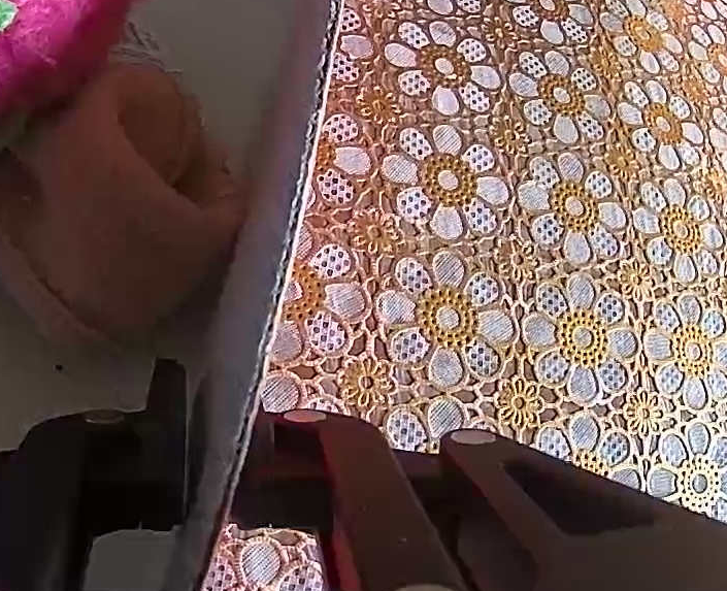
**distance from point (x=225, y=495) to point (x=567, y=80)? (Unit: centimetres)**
23.3 centimetres

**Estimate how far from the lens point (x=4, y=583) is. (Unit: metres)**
0.056 metres

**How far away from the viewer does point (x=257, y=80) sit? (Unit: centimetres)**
23.2 centimetres

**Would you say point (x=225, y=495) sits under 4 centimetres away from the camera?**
No

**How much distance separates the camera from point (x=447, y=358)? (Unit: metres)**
0.226 metres

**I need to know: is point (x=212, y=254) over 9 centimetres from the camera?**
Yes

